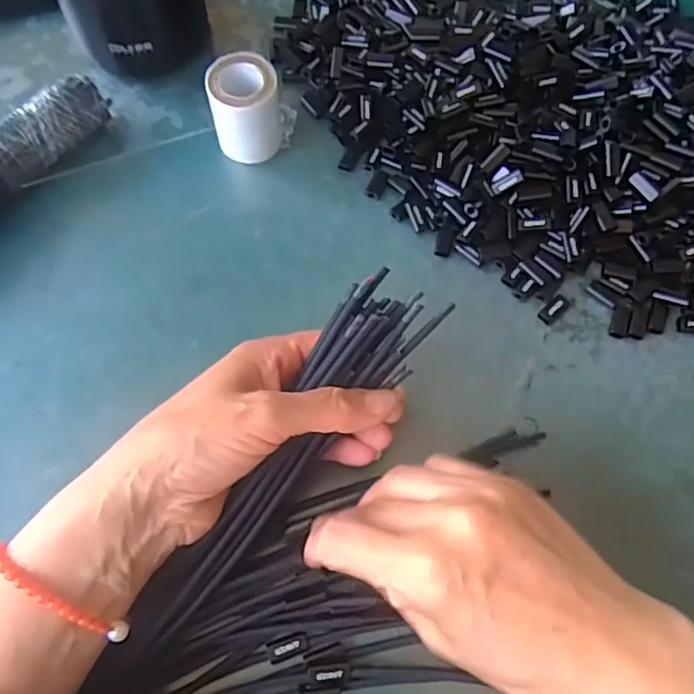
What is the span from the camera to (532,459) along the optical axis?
325 millimetres

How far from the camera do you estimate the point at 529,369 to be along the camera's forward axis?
34.7 cm

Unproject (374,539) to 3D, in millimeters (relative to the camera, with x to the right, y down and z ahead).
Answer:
(10, 72, 227)

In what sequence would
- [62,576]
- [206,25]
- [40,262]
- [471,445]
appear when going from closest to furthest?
[62,576] < [471,445] < [40,262] < [206,25]

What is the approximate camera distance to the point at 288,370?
28.2 cm

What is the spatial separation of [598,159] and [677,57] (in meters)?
0.112

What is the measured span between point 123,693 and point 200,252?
234 mm

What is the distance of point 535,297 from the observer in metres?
0.360

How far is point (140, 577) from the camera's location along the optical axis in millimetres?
256

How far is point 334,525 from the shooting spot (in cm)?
24.1

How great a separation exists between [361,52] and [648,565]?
1.144ft

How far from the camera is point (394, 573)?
218 mm

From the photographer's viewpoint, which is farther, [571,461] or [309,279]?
[309,279]

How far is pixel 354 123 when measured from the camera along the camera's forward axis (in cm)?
40.0

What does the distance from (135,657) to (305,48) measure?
0.377 metres

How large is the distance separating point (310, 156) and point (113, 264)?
0.143 meters

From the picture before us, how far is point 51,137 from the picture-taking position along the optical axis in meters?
0.370

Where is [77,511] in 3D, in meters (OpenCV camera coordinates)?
(-0.104, 0.064, 0.234)

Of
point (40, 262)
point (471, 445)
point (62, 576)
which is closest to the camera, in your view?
point (62, 576)

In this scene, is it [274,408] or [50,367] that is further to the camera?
[50,367]

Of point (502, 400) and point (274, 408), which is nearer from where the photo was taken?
point (274, 408)

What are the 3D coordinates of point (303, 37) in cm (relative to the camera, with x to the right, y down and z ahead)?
(-3.0, -21.3, 41.6)

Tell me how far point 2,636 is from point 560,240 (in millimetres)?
337
